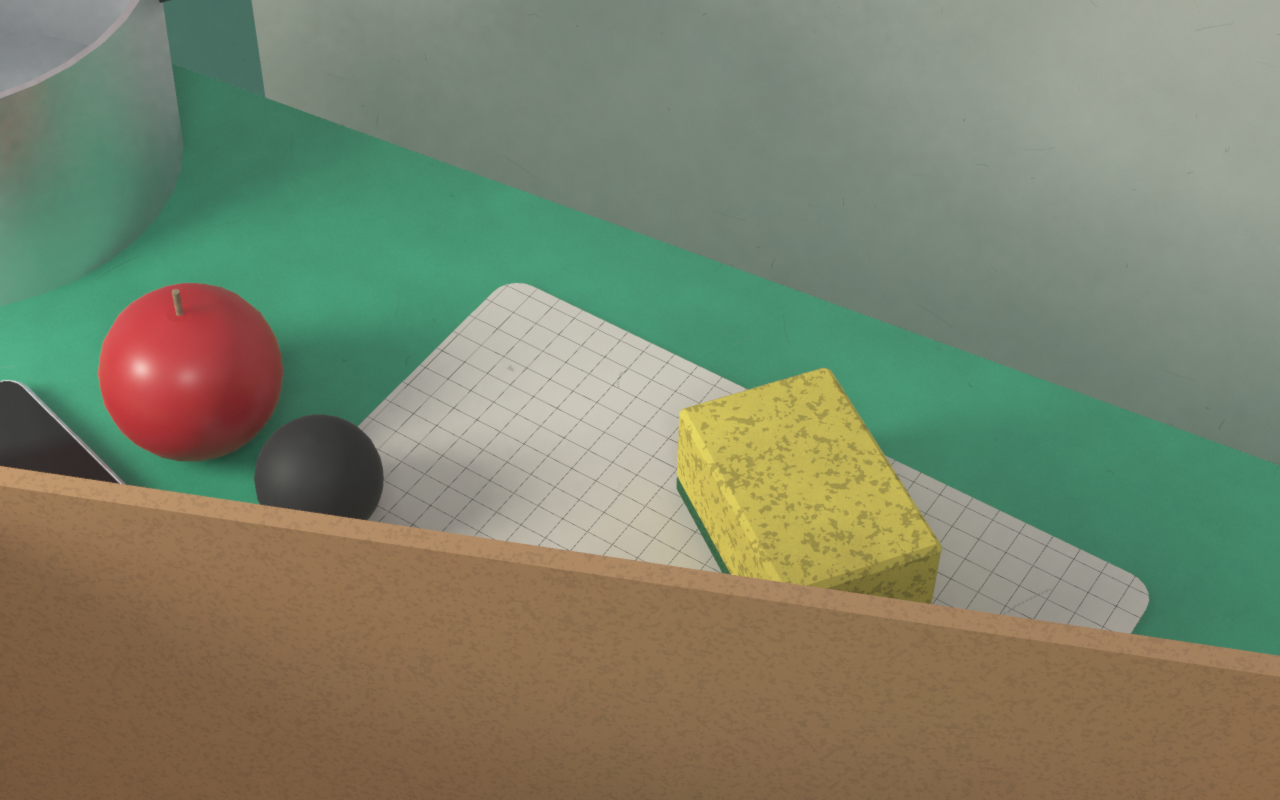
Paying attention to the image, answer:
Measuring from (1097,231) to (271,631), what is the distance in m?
0.662

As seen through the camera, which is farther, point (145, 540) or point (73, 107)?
point (73, 107)

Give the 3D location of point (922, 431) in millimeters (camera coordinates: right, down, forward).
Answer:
(101, 11, 785)

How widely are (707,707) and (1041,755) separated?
8.4cm

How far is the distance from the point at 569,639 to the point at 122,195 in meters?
0.358

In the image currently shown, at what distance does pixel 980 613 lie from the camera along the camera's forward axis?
0.517 meters

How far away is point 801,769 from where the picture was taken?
56.8 cm

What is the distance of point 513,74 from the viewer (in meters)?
1.246

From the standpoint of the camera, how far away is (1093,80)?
3.480 ft

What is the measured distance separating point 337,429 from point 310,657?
165 mm

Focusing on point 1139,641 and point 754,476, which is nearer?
point 1139,641

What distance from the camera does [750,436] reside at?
28.56 inches

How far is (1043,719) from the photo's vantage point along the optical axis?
0.534 m

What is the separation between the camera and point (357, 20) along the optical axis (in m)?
1.277

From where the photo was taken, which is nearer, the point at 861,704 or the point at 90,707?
the point at 861,704

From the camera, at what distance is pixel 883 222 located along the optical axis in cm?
118.8

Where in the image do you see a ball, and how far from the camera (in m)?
[320,468], 0.715 m

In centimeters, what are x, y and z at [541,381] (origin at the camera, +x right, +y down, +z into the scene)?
(-3.6, -0.7, 79.7)
